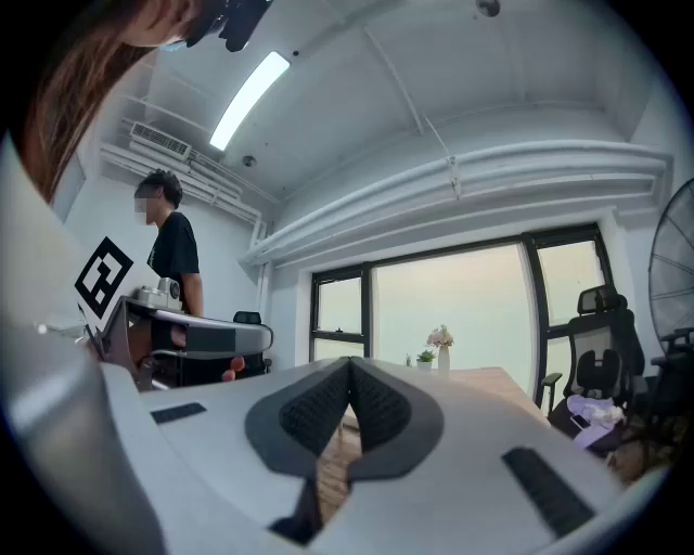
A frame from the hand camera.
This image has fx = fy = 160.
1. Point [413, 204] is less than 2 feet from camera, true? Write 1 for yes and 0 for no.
0
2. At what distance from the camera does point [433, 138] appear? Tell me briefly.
Around 4.6 feet.
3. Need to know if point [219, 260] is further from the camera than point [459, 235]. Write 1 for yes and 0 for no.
1
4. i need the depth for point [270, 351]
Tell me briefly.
Roughly 7.7 feet.
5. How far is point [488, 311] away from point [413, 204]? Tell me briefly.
3.9 feet or so.
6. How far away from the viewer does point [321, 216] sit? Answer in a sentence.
It's 4.6 feet away.
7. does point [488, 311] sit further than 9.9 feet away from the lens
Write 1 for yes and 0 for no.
0
